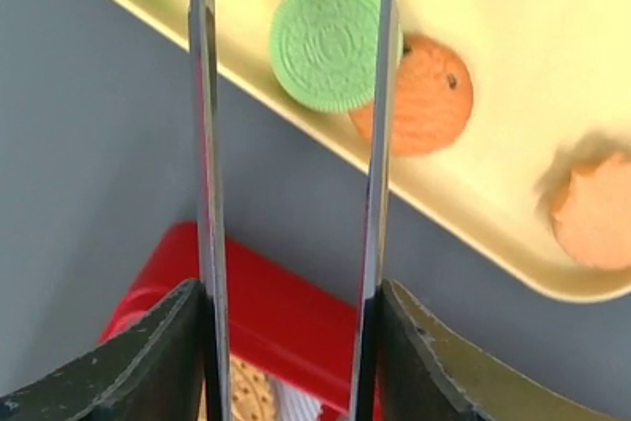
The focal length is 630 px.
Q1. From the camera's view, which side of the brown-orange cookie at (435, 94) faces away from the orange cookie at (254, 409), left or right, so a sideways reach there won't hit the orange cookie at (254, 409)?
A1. Right

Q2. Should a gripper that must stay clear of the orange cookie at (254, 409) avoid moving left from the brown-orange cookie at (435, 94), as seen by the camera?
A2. Yes

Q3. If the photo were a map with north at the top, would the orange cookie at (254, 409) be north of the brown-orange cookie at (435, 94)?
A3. No

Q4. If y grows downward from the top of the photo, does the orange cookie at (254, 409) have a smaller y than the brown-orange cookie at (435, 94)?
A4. No

